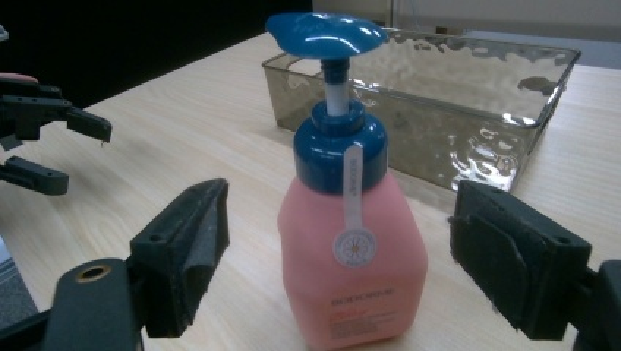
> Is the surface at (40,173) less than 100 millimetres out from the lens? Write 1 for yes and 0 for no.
0
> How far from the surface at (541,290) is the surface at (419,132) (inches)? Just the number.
7.9
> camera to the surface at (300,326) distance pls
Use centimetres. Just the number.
17.0
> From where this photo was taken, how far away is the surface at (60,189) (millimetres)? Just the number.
259
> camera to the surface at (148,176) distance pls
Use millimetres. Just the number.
342
